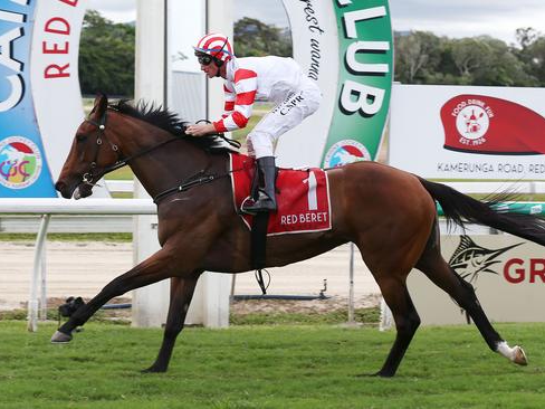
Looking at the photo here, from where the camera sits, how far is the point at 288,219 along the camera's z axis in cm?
1174

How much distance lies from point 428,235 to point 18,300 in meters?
6.30

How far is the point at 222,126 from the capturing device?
37.5ft

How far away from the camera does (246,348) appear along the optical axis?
42.1 feet

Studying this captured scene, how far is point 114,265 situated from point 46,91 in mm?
6553

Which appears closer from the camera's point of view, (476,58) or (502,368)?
(502,368)

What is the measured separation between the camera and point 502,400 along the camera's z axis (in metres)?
10.0

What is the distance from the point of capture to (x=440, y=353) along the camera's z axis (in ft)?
41.5

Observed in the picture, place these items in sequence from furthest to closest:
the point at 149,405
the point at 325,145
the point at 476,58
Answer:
1. the point at 476,58
2. the point at 325,145
3. the point at 149,405

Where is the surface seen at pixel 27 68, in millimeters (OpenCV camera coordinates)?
(-1729, -957, 15665)

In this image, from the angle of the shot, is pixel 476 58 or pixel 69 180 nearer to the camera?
pixel 69 180

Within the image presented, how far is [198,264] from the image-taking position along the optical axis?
11.6 m

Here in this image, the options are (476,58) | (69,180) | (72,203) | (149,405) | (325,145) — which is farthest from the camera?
(476,58)

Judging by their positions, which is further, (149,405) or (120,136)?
(120,136)

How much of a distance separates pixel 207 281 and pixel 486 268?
1952mm

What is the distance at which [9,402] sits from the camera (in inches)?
382

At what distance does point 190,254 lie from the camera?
37.7ft

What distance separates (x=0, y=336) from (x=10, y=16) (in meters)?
3.16

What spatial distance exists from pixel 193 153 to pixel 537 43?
2271 inches

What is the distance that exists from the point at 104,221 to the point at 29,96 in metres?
8.72

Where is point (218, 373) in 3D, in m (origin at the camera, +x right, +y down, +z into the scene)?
(-0.28, 0.87, 11.39)

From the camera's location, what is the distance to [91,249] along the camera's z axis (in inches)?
979

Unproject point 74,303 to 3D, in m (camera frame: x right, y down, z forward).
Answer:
(-1.07, 0.53, 12.01)
